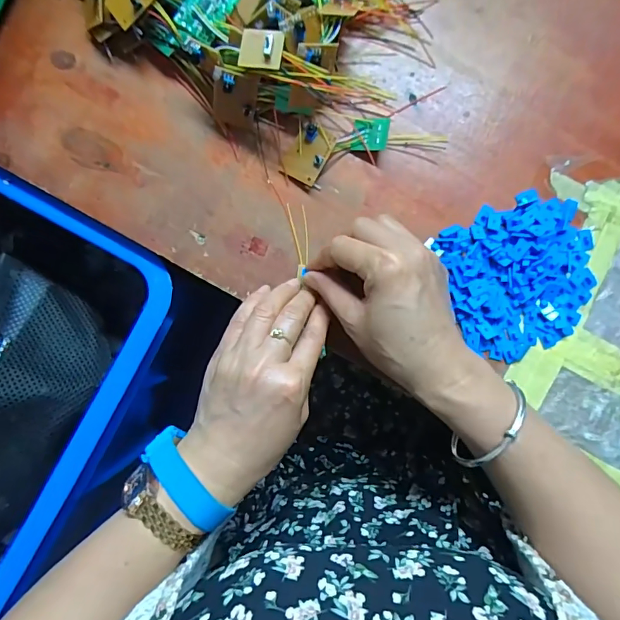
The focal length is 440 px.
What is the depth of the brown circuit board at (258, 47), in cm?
29.4
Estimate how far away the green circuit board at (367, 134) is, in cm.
34.1
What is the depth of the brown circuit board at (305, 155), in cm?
34.1
